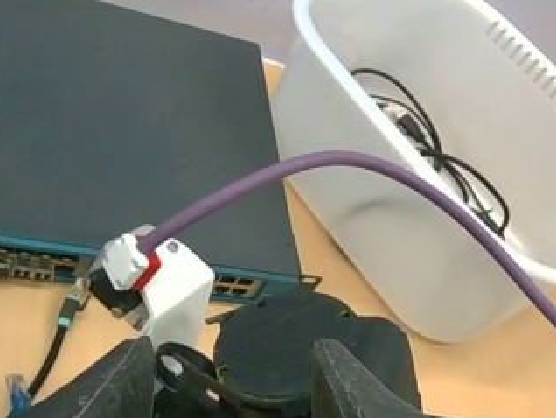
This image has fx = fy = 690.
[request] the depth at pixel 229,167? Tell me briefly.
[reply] Depth: 57.0 cm.
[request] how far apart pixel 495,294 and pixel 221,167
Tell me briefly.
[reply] ~23.8 cm
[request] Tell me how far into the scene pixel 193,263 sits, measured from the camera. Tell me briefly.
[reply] 31.9 cm from the camera.
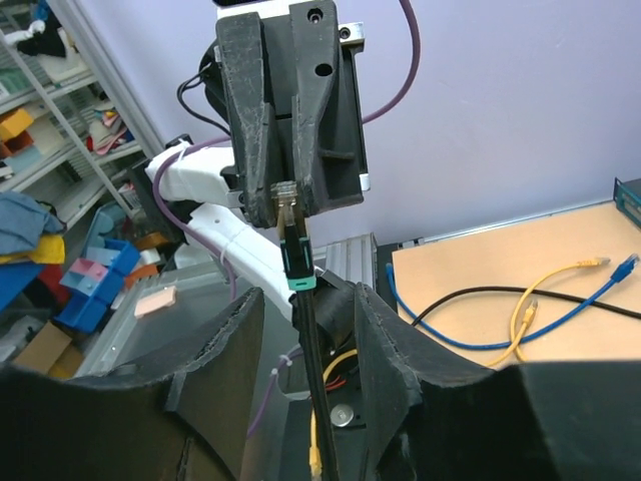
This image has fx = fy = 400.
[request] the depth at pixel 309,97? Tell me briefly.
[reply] Depth: 16.3 cm.
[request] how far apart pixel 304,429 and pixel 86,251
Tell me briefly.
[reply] ~180.5 cm
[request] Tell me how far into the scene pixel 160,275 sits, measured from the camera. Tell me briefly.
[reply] 92.1 cm from the camera.
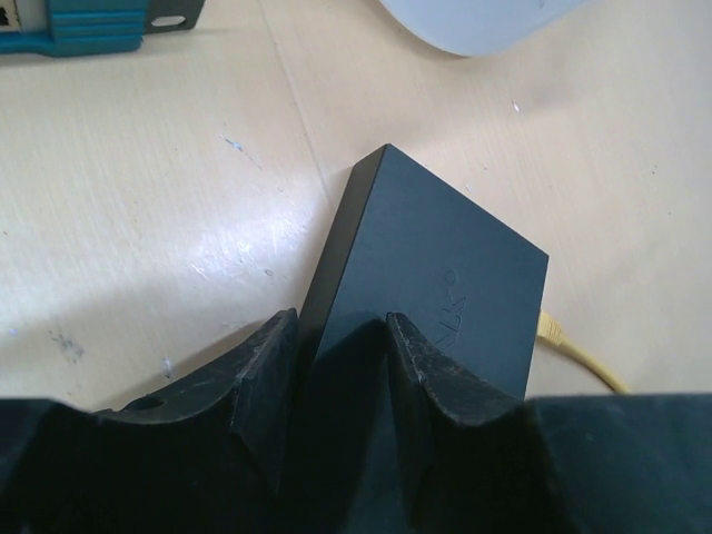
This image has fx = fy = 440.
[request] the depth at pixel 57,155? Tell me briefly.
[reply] Depth: 12.8 cm.
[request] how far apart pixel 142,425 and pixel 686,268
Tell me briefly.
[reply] ~39.6 cm
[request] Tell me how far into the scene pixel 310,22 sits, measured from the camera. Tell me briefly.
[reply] 18.0 cm from the camera.
